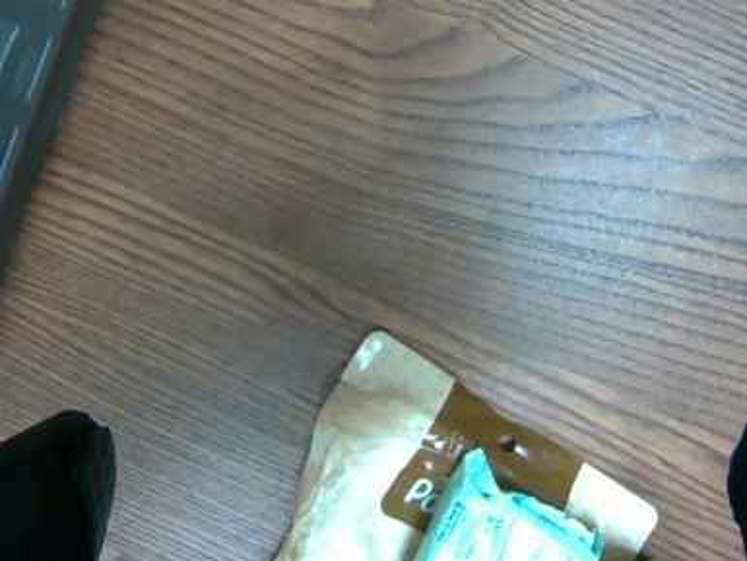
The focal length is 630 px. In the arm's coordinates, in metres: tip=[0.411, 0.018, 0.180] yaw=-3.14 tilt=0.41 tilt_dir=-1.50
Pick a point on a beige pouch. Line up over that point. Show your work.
Beige pouch: pixel (406, 420)
Where the gripper would land: (415, 284)
Error right in the image ≈ -0.003 m
Error up in the image ≈ -0.056 m
Image right, in the arm's axes = (cos(yaw), sin(yaw)) = (cos(-3.14), sin(-3.14)) = (-1.000, -0.002)
Image up, in the arm's axes = (-sin(yaw), cos(yaw)) = (0.002, -1.000)
Move = error right · image right + error up · image up = -0.003 · (-1.000, -0.002) + (-0.056) · (0.002, -1.000) = (0.003, 0.056) m
Goal = tip + move = (0.411, 0.018) + (0.003, 0.056) = (0.414, 0.074) m
Length of the move = √(0.003² + 0.056²) = 0.056 m
Lined up before moving (within 0.02 m)? 0.056 ≥ 0.02, so no
